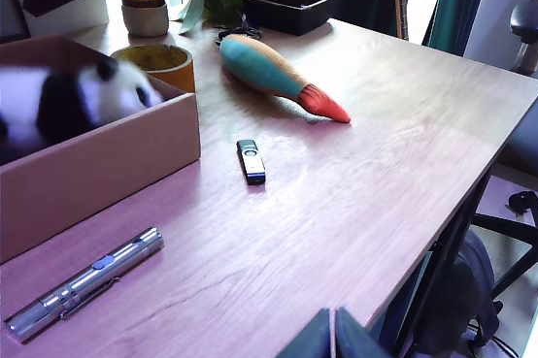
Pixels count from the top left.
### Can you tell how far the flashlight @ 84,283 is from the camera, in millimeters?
about 288 millimeters

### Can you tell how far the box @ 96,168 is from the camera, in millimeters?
about 337 millimeters

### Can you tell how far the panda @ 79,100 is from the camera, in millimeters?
about 365 millimeters

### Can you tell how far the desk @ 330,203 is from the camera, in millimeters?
about 400 millimeters

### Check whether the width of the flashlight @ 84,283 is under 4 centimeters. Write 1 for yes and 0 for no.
1

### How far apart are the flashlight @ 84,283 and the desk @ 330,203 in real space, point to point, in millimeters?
about 206 millimeters

